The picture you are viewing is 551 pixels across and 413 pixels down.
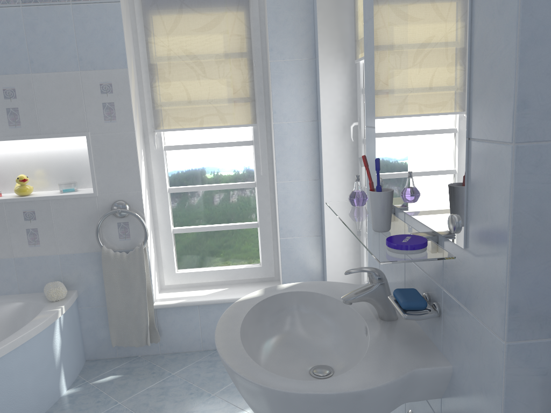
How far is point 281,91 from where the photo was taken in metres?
2.63

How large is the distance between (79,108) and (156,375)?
59.9 inches

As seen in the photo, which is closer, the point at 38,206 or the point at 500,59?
the point at 500,59

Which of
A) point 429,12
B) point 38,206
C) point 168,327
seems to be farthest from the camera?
point 168,327

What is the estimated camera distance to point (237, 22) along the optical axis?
8.87 ft

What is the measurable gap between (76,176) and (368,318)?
7.09 ft

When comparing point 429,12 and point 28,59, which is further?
point 28,59

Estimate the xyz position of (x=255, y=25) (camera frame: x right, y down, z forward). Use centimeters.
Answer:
(-11, -104, 273)

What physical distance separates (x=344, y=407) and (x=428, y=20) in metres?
0.83

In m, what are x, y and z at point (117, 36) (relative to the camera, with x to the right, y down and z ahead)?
(-0.84, -0.90, 2.52)

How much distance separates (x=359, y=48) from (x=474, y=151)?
164cm

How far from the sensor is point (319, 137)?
2643 millimetres

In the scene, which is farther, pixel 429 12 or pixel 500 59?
pixel 429 12

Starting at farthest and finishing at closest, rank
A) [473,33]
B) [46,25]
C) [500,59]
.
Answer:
1. [46,25]
2. [473,33]
3. [500,59]

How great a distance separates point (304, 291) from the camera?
1510 millimetres

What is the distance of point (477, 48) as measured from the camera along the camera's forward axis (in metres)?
0.83

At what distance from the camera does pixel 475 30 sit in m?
0.83

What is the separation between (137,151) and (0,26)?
0.93 m

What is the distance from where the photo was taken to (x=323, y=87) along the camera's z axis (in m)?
2.54

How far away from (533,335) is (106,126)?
7.70 ft

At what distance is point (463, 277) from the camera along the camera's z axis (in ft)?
3.10

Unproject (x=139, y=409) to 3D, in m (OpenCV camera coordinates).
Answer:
(-0.67, 1.00, 2.35)

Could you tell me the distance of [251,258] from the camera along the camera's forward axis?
3013 mm
